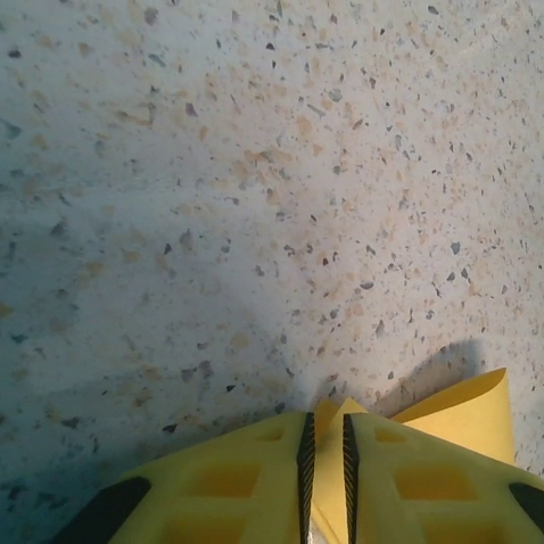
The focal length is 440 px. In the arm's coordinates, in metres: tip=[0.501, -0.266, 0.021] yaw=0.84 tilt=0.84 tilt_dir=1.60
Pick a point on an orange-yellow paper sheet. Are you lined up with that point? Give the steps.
Orange-yellow paper sheet: at (468, 413)
Where the gripper would land if lowered vertically: (311, 426)
Gap right in the picture ≈ 0.051 m
Gap up in the picture ≈ -0.004 m
Picture right, in the arm's axes = (cos(yaw), sin(yaw)) = (cos(0.84), sin(0.84)) = (0.667, 0.745)
Picture up, in the arm's axes = (-sin(yaw), cos(yaw)) = (-0.745, 0.667)
Move = gap right × picture right + gap up × picture up = 0.051 × (0.667, 0.745) + (-0.004) × (-0.745, 0.667) = (0.037, 0.035) m
New position = tip + move = (0.501, -0.266) + (0.037, 0.035) = (0.538, -0.231) m
Length of the move = √(0.037² + 0.035²) = 0.051 m
Lined up (within 0.02 m)? 0.051 ≥ 0.02, so no
